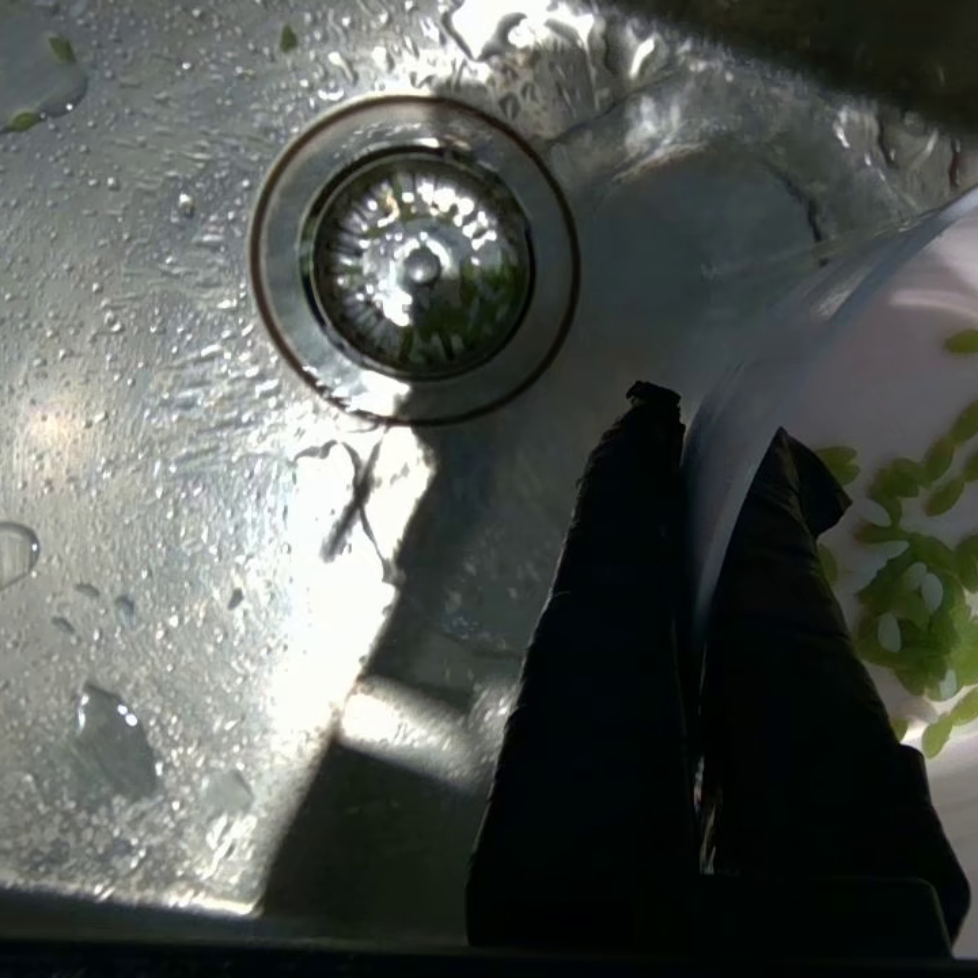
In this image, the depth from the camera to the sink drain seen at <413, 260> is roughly 33 cm.
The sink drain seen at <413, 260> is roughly 12 cm across.
